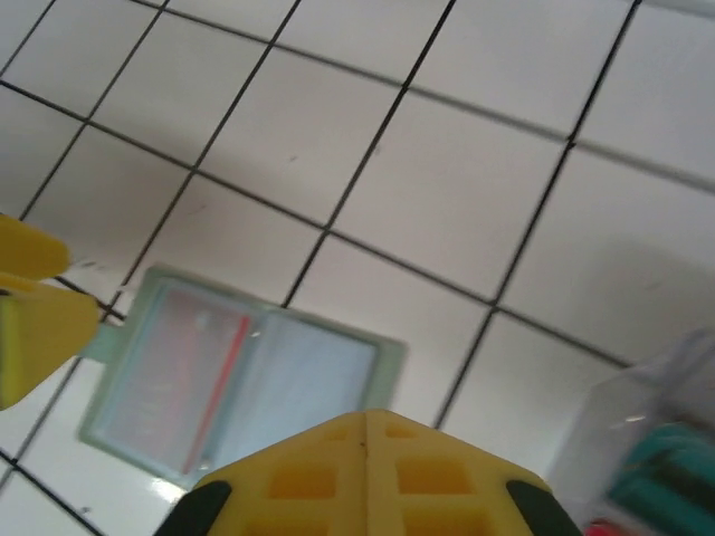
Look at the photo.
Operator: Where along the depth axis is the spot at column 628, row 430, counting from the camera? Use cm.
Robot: 16 centimeters.
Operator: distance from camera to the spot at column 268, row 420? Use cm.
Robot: 22 centimeters.
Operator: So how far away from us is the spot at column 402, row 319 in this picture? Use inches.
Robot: 9 inches.
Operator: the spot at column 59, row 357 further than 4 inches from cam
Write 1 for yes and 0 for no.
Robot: 1
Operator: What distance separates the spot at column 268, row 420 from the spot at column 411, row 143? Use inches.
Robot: 7 inches.
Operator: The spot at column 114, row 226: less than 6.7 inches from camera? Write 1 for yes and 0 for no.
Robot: 0
